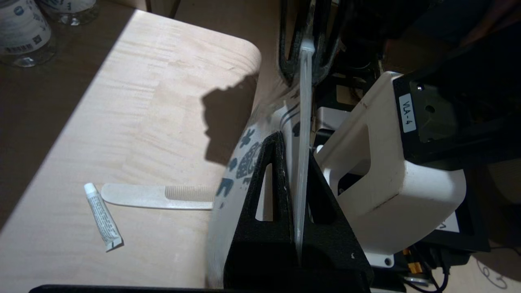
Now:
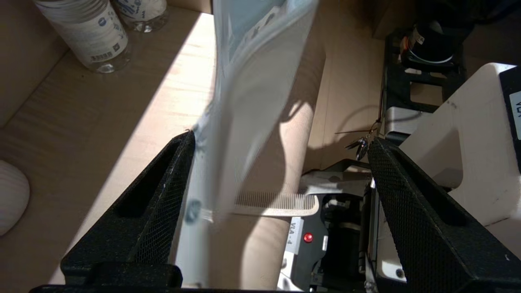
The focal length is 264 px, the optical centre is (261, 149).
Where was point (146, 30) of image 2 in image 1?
[73, 23]
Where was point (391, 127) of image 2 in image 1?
[321, 125]
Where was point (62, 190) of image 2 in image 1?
out of view
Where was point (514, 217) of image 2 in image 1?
[401, 193]
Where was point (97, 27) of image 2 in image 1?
[13, 16]
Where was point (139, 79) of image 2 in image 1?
[67, 75]
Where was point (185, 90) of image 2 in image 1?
[120, 88]
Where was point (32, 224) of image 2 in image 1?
out of view
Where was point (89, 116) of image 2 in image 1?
[5, 114]
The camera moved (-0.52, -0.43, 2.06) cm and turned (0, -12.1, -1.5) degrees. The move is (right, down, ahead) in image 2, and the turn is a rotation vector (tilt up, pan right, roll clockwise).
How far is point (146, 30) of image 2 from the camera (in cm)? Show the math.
Same point in image 1: (73, 23)
Lens distortion: small
Without the rotation = (73, 23) rotated by (0, 12.1, 1.5) degrees = (150, 33)
Shift in x = 150 − 146 = 4 px, too small to triangulate
Depth ≈ 38.7 cm
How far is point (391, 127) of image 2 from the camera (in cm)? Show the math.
Same point in image 1: (321, 125)
Lens distortion: small
Without the rotation = (321, 125) rotated by (0, 12.1, 1.5) degrees = (384, 126)
Shift in x = 384 − 391 = -7 px, too small to triangulate
Depth ≈ 44.4 cm
